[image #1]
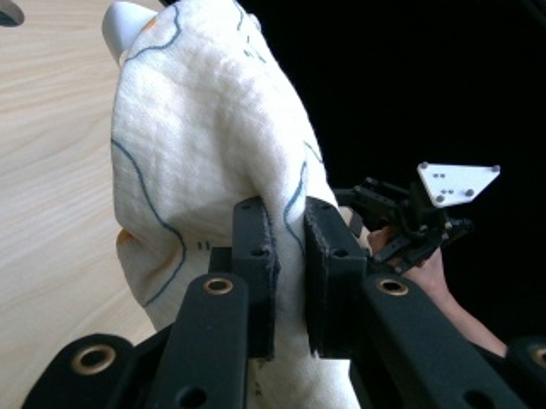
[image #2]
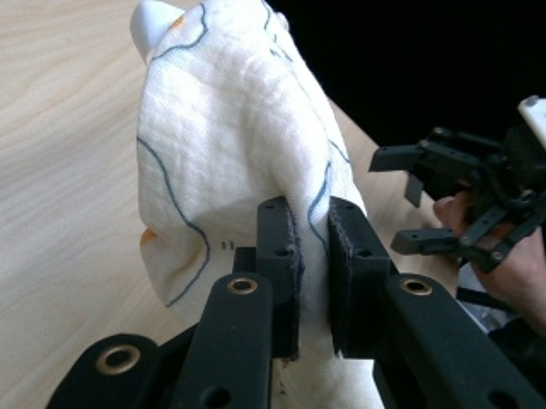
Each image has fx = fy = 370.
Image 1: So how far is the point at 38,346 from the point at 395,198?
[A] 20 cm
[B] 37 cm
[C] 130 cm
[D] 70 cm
B
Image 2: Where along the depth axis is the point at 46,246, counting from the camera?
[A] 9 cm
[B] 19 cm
B
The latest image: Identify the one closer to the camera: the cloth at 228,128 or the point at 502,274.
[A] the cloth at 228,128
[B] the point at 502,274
A
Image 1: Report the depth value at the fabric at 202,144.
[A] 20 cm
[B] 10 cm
B
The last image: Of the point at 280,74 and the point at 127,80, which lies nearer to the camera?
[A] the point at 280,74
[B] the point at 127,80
A
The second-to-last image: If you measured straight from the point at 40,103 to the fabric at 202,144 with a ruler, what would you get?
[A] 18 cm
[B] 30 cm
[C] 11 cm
B
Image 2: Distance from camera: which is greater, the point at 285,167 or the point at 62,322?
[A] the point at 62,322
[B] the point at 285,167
A
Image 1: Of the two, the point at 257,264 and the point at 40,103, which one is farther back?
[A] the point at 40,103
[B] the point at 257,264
A
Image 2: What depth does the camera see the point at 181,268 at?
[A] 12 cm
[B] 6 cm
A
